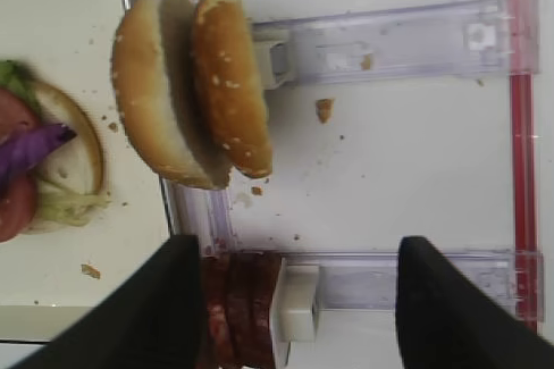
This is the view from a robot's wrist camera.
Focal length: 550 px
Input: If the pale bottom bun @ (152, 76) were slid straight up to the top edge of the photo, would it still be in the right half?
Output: No
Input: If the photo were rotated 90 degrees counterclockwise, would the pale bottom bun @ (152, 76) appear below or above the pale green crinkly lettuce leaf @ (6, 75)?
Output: Above
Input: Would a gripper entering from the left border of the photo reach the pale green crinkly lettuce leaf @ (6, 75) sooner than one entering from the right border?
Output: Yes
